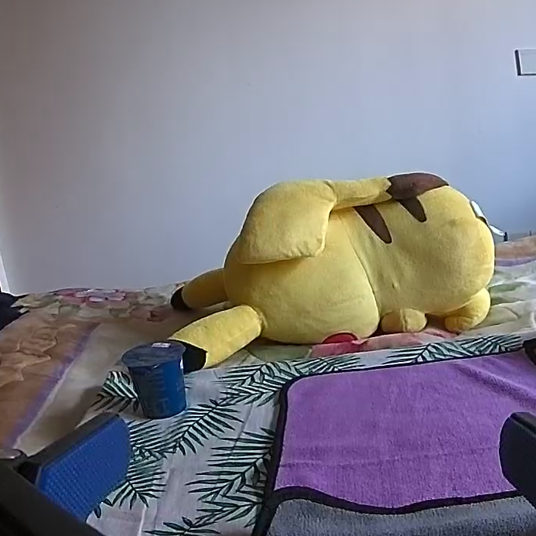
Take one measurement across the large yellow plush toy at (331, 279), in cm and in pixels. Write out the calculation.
True size: about 20.0 cm
Edge pixels: (317, 180), (339, 333)
Apparent size = sqrt((339 - 317)^2 + (333 - 180)^2) = 155 px
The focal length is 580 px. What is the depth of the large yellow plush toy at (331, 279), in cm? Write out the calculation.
Depth = focal length * true size / apparent size = 580 * 20.0 / 155 = 74.8 cm
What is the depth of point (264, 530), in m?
0.329
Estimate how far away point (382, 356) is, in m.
0.637
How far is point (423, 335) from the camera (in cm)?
73.3
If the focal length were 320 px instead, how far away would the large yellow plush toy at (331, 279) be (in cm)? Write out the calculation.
Depth = focal length * true size / apparent size = 320 * 20.0 / 155 = 41.3 cm
